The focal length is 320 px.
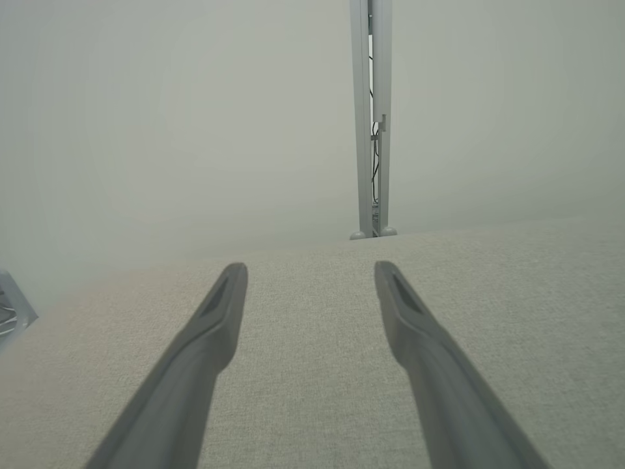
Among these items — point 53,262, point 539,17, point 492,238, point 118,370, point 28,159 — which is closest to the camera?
point 118,370

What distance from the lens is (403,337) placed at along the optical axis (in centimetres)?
8.2

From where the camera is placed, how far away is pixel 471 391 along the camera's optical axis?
6.2cm

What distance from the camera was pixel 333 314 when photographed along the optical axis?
12.62 inches

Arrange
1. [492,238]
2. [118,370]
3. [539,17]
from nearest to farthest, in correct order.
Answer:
[118,370] → [492,238] → [539,17]

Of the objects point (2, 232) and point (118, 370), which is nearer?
point (118, 370)

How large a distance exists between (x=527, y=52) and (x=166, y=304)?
2.610ft

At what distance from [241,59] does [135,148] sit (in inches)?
11.78

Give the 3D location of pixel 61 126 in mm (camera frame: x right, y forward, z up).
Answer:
(-537, 675, 232)

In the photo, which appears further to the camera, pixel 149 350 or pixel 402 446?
pixel 149 350

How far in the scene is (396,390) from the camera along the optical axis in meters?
0.237

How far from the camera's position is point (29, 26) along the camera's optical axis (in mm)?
597

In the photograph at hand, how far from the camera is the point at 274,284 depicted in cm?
38.3

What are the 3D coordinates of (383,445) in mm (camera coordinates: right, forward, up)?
(48, 204, -142)

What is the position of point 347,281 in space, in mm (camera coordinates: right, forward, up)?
(41, 370, -55)

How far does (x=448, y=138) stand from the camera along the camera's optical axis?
69.7 cm

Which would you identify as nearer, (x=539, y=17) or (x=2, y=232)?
(x=539, y=17)

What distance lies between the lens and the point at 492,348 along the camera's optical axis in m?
0.261

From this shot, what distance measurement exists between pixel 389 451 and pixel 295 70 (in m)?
0.646

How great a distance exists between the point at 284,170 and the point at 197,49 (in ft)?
0.936

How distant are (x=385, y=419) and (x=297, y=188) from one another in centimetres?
57.6

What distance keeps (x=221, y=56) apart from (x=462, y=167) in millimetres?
562

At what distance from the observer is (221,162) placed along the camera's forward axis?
710mm
